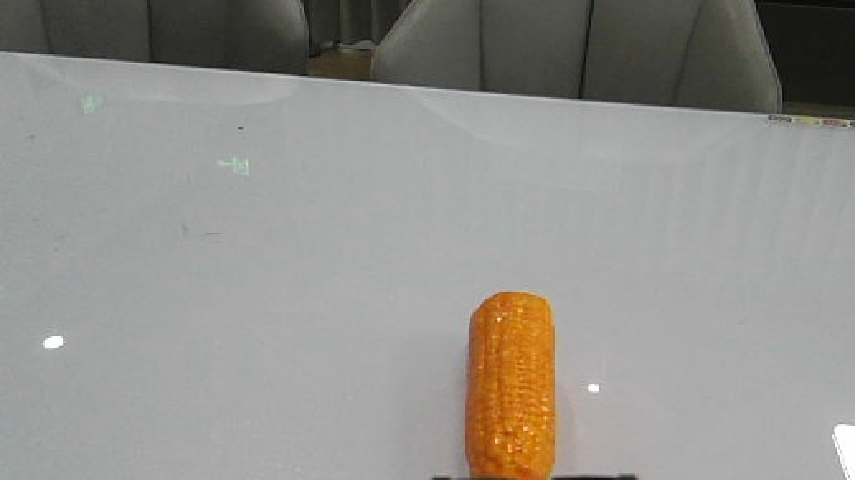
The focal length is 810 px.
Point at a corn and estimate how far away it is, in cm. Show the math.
Pixel: (512, 416)
Edges: (467, 395), (553, 395)
Size in the image = 553 − 467 = 86 px
Physical size ≈ 3.8 cm
Distance from the camera = focal length × physical size ÷ size in the image = 810 × 3.8 ÷ 86 = 35.8 cm
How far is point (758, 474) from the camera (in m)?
0.38
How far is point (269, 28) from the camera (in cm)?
107.6
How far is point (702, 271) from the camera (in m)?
0.55
